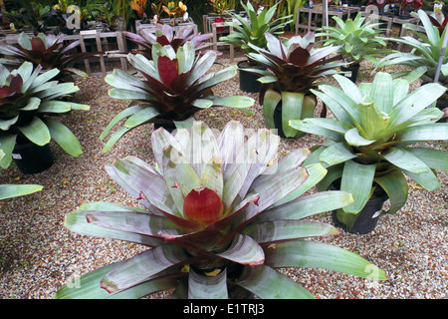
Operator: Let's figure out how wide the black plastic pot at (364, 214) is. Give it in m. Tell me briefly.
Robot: About 0.24 meters.
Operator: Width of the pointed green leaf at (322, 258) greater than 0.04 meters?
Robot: yes
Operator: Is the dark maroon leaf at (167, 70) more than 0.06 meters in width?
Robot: yes
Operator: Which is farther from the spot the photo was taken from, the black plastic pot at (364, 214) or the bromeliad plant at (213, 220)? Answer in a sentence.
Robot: My answer is the black plastic pot.
